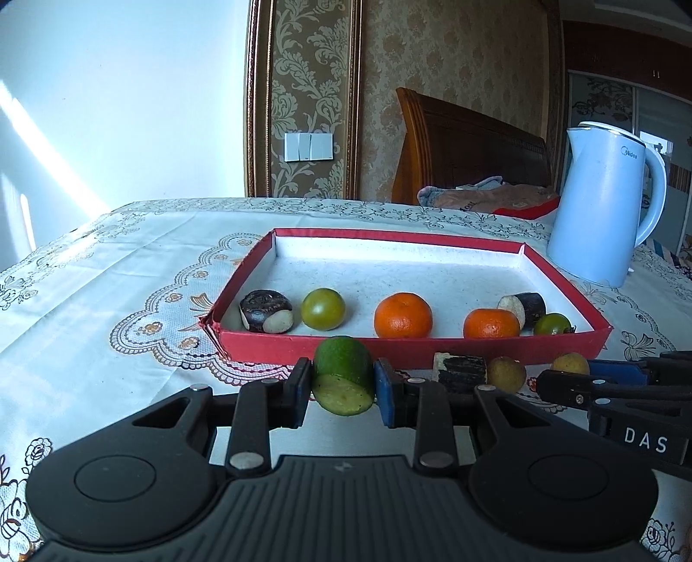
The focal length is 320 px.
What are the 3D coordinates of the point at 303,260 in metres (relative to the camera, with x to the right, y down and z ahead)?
(-0.045, -0.032, 0.370)

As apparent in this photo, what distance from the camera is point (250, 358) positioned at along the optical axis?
212 millimetres

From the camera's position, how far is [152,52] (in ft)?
1.951

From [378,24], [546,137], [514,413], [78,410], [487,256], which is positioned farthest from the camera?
[546,137]

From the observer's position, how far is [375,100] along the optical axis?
1.093m

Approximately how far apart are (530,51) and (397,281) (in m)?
2.615

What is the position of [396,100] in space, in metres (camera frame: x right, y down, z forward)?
(0.219, -0.762, 1.147)

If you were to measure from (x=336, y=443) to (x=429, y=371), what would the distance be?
0.086 m

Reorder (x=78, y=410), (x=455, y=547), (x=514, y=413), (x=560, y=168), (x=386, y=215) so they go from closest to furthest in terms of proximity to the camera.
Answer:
1. (x=455, y=547)
2. (x=514, y=413)
3. (x=78, y=410)
4. (x=386, y=215)
5. (x=560, y=168)

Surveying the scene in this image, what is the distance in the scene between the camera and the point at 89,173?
646mm

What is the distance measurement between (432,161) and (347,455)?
126.3cm

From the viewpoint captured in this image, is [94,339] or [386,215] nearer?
[94,339]

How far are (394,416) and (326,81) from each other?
1068 mm

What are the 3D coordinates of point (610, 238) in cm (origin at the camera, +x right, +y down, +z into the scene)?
(38.5, -7.0, 34.2)

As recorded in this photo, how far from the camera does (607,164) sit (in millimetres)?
312

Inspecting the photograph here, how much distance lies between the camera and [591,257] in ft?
1.194

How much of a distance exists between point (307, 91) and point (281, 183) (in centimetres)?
31.3

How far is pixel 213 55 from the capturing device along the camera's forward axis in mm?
684

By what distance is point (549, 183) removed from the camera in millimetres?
2208

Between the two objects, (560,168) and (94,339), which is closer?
(94,339)

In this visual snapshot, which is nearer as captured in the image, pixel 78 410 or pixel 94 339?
pixel 78 410

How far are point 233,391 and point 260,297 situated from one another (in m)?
0.084

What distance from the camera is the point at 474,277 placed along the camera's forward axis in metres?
0.345
